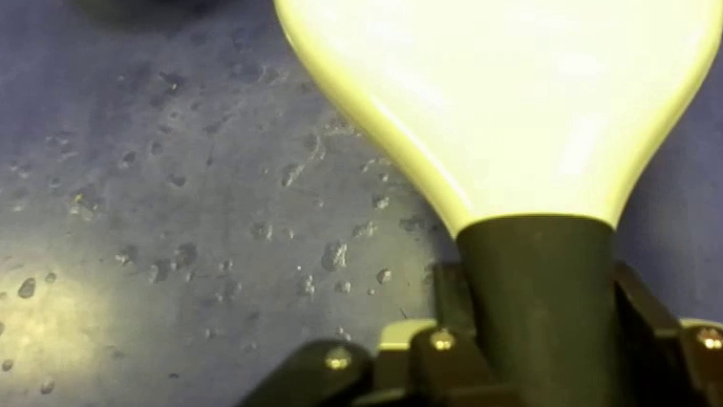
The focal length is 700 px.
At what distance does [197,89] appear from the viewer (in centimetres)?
44.8

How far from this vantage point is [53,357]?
391mm

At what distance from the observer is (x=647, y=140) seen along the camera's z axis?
0.167 metres

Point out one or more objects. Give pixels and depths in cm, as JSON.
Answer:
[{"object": "brush", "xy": [499, 64], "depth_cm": 16.9}]

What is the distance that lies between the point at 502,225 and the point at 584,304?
25 mm

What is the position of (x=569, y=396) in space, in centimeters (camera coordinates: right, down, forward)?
(4.0, 3.7, 13.2)

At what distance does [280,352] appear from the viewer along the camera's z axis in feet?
1.194

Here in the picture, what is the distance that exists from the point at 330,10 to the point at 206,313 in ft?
0.804

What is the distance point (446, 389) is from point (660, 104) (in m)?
0.102

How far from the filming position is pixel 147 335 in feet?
1.260

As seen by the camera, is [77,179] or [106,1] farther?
[106,1]

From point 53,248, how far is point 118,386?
9.8cm

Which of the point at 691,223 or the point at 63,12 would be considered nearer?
the point at 691,223

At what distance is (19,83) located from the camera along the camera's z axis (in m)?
0.481

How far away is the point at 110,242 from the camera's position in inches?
16.28

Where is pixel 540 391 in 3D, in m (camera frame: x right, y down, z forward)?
(0.035, 0.036, 0.133)

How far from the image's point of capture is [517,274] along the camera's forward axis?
0.147 metres

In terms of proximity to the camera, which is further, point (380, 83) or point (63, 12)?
point (63, 12)
